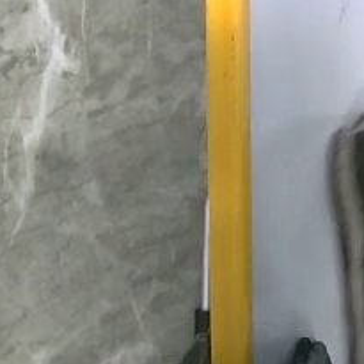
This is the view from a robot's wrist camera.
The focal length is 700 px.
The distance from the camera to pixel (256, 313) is 12.4cm.
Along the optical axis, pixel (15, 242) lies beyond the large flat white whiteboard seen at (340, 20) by 13.7cm.
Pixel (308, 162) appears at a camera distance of 14.7cm.
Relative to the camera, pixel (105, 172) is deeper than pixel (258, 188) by 18.6cm.
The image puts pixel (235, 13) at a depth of 12.3cm.
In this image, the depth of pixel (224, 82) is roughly 12.3cm.
